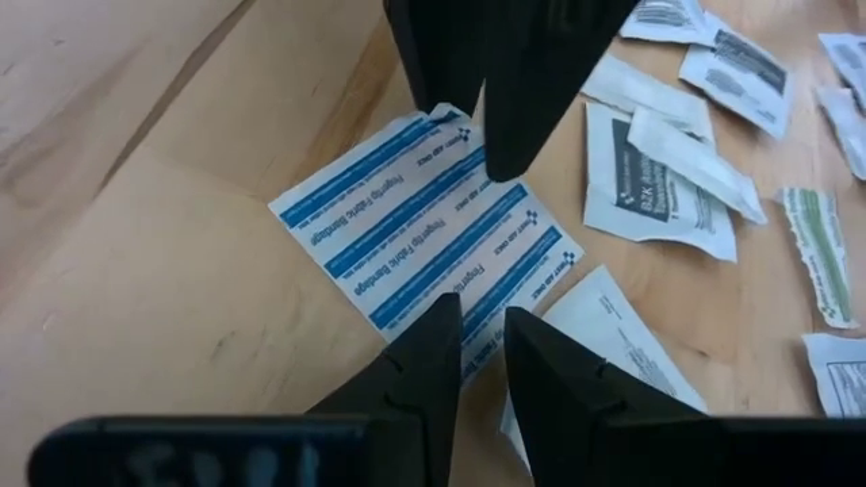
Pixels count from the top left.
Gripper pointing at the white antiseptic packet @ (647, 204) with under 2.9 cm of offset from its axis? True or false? False
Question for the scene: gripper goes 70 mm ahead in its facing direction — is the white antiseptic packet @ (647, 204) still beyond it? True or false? False
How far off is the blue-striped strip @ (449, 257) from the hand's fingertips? 1.9 cm away.
